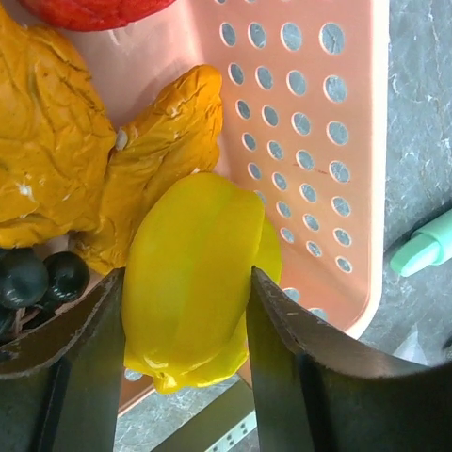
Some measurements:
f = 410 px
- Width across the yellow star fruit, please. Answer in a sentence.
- I'd put it at 1.5 inches.
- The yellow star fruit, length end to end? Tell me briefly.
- Approximately 2.8 inches.
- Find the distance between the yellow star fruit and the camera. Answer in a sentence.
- I'd say 4.8 inches.
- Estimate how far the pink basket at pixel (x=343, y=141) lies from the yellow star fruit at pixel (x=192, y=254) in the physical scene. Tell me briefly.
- Around 2.4 inches.
